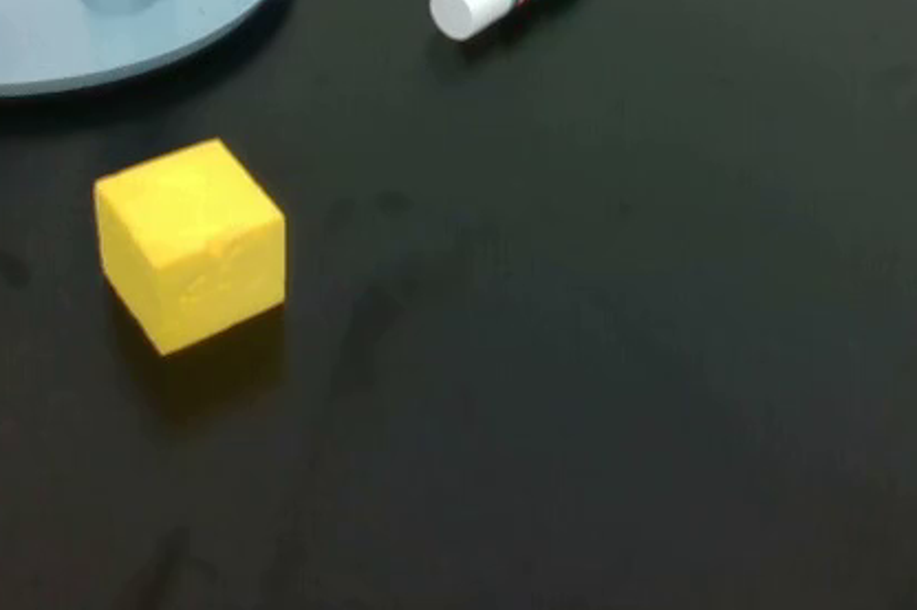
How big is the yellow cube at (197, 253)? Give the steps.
True span ≈ 4.8 cm
Opposite edges: (155, 159), (230, 325)
Span in the image = √((230 − 155)² + (325 − 159)²) = 182 px
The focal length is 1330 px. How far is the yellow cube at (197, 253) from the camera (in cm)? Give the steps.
Distance from the camera = focal length × true span ÷ span in the image = 1330 × 4.8 ÷ 182 = 35.1 cm
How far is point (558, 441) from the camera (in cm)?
34.0
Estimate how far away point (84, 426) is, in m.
0.324
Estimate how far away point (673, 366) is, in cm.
36.4
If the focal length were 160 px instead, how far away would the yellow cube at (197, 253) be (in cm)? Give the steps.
Distance from the camera = focal length × true span ÷ span in the image = 160 × 4.8 ÷ 182 = 4.2 cm
